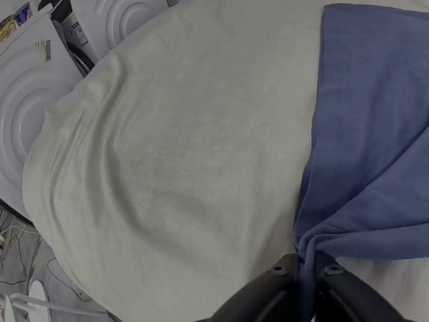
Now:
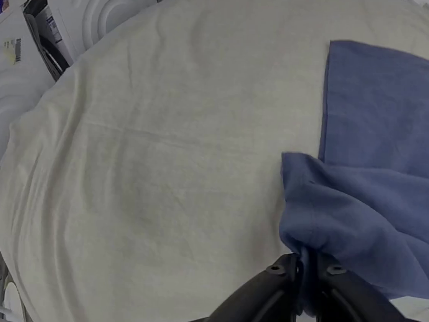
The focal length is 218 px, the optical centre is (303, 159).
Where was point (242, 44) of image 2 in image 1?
[256, 15]
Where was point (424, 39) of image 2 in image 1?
[403, 0]
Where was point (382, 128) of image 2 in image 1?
[364, 42]
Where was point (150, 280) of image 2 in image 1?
[195, 138]
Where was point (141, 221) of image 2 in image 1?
[191, 107]
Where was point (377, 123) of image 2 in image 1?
[360, 40]
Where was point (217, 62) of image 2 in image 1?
[239, 26]
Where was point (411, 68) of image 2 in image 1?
[388, 14]
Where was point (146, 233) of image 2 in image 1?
[195, 112]
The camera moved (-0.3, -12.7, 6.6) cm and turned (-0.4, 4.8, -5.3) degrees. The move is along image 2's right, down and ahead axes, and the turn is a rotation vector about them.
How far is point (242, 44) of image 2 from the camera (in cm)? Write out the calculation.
In image 1: (256, 15)
Lens distortion: too large to triangulate
Depth ≈ 30.8 cm
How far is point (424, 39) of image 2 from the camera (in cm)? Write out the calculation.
In image 1: (403, 0)
Lens distortion: too large to triangulate
Depth ≈ 37.5 cm
